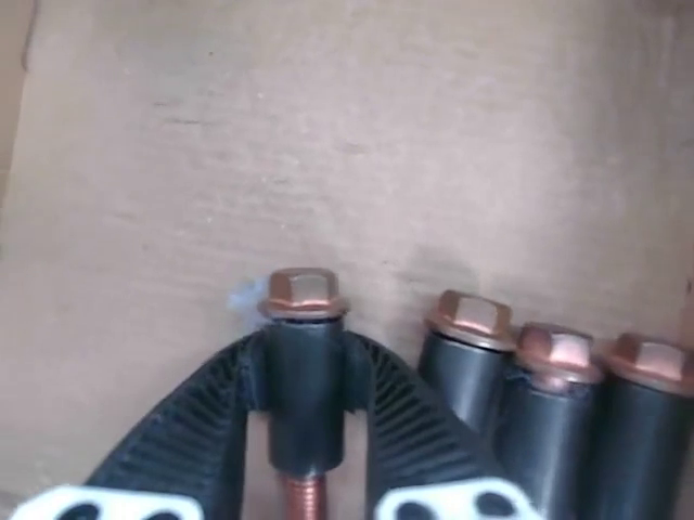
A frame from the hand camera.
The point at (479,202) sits 0.132m from the camera.
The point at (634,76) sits 0.128m from the camera.
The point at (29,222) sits 0.142m from the camera.
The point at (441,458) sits 0.084m from the camera.
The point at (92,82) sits 0.140m from the camera.
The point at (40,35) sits 0.141m from the camera.
